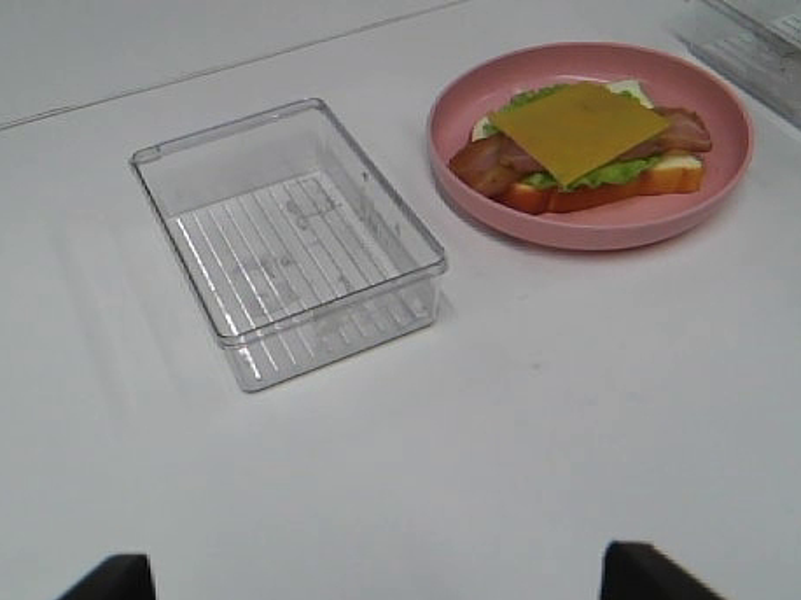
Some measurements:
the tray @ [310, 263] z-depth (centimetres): 54.3
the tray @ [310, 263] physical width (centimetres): 13.7
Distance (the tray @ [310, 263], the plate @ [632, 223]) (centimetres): 20.3
